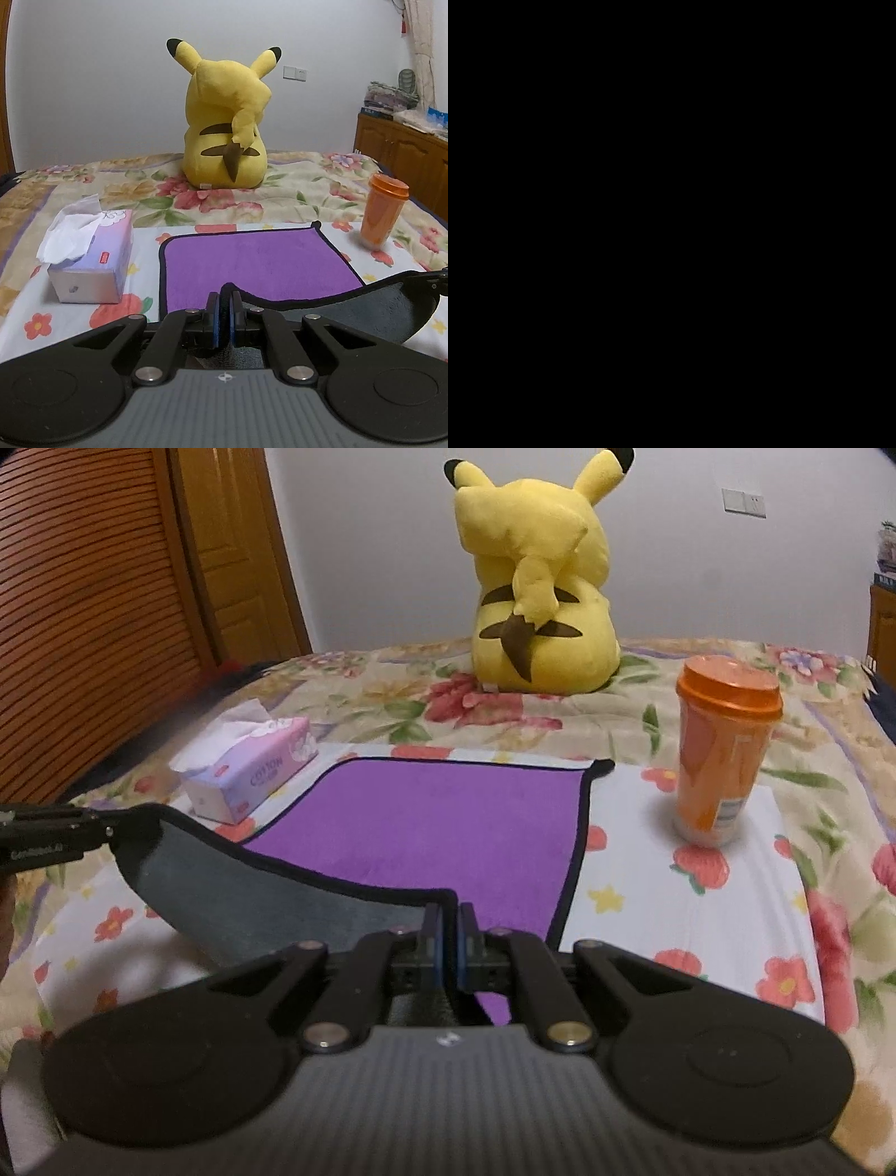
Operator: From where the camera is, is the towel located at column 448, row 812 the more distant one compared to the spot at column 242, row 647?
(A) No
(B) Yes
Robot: A
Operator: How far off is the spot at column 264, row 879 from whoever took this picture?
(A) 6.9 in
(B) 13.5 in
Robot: A
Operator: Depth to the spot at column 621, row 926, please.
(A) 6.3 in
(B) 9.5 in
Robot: B
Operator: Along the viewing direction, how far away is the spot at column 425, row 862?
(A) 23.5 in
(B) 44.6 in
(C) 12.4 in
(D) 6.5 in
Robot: C
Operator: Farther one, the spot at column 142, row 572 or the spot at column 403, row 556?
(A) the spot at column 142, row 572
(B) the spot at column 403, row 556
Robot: B
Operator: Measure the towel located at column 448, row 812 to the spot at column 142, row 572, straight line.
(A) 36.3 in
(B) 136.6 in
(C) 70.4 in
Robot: A
